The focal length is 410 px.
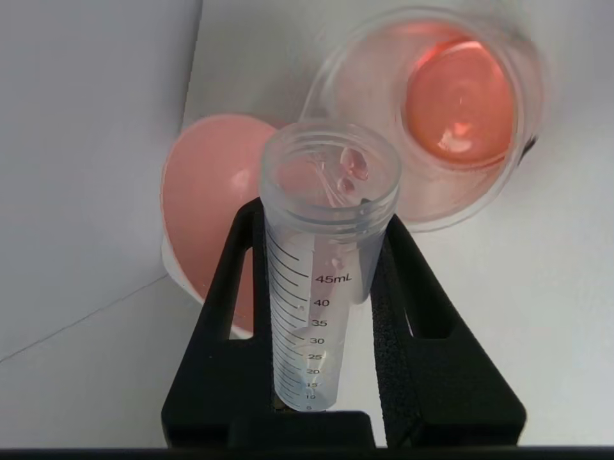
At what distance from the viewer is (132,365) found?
1.628 ft

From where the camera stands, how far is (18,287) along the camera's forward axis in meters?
0.304

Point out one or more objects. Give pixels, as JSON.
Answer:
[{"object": "beaker", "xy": [438, 121]}]

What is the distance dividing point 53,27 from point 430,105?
22.6 cm

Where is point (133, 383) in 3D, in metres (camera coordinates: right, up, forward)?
(-0.224, -0.198, 0.520)

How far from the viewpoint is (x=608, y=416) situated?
0.257 metres

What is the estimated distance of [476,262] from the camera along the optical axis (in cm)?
26.9

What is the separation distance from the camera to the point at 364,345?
345 millimetres

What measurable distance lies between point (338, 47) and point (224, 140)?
0.097 m

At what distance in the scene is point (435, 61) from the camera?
236 millimetres

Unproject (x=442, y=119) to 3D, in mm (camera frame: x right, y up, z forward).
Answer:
(79, 64, 245)

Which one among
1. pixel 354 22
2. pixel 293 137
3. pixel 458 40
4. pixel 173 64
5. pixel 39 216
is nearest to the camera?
pixel 293 137

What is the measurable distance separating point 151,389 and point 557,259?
1.753 ft

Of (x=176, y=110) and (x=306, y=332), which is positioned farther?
(x=176, y=110)

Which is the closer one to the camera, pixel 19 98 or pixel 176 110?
pixel 19 98

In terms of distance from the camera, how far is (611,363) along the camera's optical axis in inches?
9.69

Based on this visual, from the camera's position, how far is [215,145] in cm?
28.1

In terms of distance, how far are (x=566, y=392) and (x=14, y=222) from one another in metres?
0.381
